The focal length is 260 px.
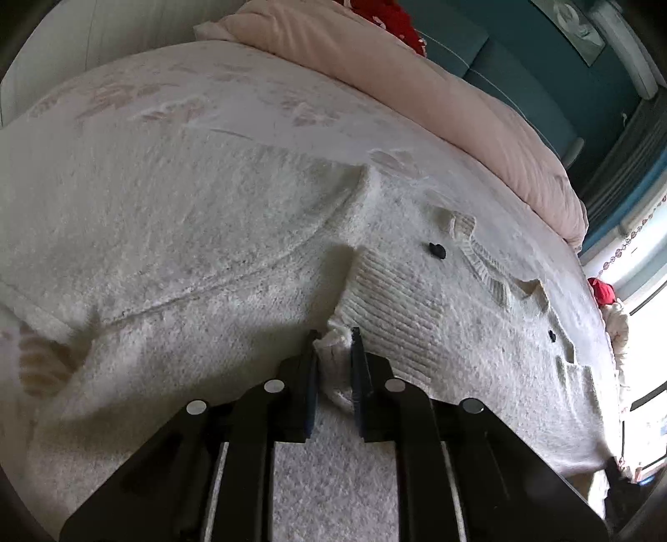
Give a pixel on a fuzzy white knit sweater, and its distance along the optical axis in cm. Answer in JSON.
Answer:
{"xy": [234, 233], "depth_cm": 12.1}

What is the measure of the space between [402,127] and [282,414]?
45.6 centimetres

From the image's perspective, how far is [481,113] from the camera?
0.539 meters

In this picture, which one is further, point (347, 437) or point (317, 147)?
point (317, 147)

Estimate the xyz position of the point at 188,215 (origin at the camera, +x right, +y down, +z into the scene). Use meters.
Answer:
(-0.072, -0.029, 0.114)

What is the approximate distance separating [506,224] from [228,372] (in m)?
0.434

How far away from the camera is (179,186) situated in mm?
121

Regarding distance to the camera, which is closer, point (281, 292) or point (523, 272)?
point (281, 292)

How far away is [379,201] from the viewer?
0.650 feet

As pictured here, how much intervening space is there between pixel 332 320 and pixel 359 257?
44mm

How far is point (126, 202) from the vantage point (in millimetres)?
100

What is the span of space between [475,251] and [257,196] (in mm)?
204

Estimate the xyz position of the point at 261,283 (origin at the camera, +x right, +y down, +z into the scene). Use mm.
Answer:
(-31, 5, 114)

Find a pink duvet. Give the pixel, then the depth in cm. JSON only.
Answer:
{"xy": [438, 96], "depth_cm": 50.1}

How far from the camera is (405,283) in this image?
14.6 centimetres

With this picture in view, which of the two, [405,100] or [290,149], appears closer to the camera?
[290,149]

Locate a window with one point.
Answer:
(642,267)

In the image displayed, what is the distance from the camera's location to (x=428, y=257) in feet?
0.594

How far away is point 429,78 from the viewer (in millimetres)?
488

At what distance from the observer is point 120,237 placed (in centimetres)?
9.0
